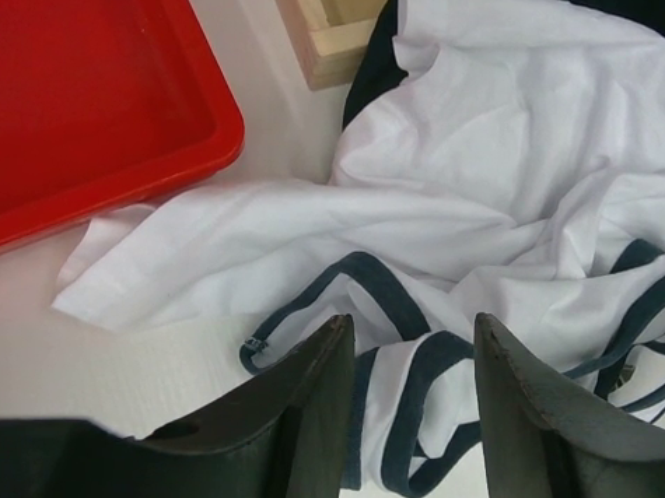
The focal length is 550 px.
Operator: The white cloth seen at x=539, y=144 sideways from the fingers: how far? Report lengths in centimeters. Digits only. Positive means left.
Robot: -7.5
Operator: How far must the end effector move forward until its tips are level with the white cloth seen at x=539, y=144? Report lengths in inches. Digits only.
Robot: 7.2
